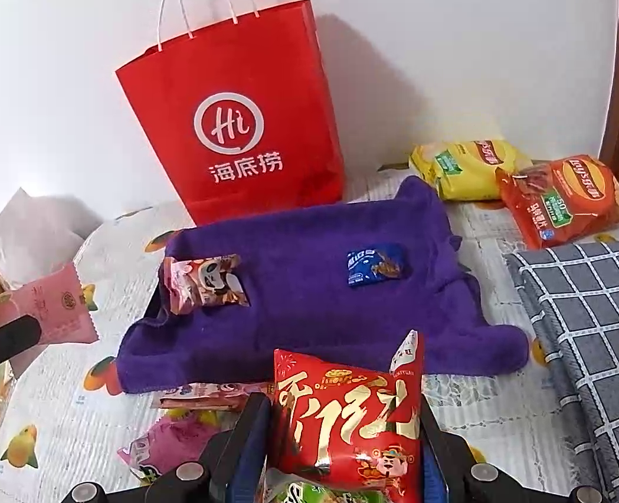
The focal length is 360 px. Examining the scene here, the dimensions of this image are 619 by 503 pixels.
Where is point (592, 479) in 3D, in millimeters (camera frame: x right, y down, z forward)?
(201, 154, 160)

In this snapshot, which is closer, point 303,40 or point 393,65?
point 303,40

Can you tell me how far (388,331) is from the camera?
0.317 m

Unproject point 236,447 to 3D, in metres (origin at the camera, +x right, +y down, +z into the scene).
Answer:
(-0.020, 0.049, 0.081)

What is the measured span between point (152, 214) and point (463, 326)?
0.546 m

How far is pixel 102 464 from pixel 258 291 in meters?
0.251

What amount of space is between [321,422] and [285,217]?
0.364 meters

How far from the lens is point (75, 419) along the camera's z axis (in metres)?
0.318

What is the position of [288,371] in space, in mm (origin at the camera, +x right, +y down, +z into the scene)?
(-7, 37, 109)

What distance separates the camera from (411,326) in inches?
12.41

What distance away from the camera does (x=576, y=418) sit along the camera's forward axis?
20.0 centimetres

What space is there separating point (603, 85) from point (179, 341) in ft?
2.344

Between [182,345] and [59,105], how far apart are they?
49.5 centimetres

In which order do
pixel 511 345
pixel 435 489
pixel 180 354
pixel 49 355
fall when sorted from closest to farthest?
pixel 435 489 < pixel 511 345 < pixel 180 354 < pixel 49 355

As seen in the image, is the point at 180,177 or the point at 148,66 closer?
the point at 148,66

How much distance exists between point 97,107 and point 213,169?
27.8 centimetres

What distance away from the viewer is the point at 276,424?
9.7 cm

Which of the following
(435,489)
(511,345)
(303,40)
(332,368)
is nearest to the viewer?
(435,489)

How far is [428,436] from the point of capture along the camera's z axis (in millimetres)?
82

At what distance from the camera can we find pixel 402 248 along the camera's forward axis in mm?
386

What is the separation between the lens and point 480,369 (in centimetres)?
26.1

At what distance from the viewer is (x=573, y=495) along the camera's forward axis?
5.0 centimetres

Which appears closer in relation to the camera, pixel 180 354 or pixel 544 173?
pixel 180 354
